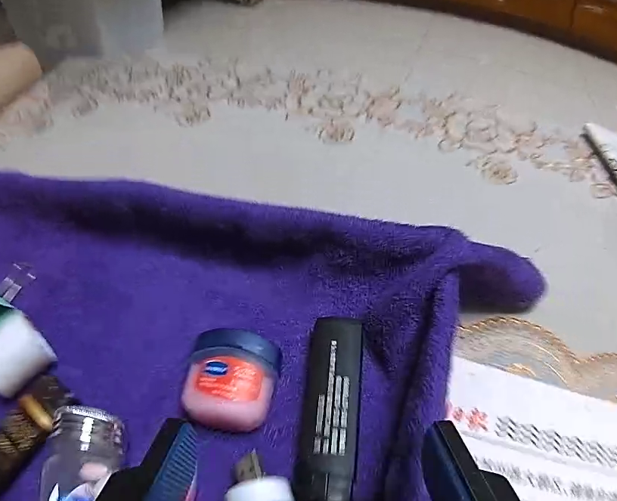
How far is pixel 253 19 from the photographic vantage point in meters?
1.62

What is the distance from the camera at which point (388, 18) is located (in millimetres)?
1603

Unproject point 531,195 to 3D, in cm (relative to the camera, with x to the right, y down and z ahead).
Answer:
(14.1, -3.8, 27.2)

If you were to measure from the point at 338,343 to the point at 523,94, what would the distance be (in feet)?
4.33

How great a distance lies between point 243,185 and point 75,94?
0.24m

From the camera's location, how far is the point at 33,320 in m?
0.21

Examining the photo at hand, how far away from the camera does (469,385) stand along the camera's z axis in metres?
0.19

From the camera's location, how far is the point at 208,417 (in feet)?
0.54

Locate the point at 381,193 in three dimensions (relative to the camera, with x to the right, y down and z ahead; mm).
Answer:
(43, -34, 272)

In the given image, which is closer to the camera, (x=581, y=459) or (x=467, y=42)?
(x=581, y=459)

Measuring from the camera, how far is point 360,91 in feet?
1.17

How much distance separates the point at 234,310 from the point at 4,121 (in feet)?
1.15

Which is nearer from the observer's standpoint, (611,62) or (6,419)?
(6,419)

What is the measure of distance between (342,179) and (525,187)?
119 millimetres

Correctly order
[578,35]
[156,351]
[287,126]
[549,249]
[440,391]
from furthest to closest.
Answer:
[578,35]
[287,126]
[549,249]
[156,351]
[440,391]

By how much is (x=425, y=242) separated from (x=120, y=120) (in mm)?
273

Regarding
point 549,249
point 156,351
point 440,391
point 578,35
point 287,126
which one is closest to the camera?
point 440,391

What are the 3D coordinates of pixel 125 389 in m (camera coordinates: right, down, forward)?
(-0.079, 0.058, 0.183)

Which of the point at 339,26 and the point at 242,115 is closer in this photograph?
the point at 242,115

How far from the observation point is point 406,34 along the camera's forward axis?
1.49 meters

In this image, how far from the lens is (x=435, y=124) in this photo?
0.32 metres

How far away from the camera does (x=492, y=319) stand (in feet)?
0.69

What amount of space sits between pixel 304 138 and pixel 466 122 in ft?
0.40
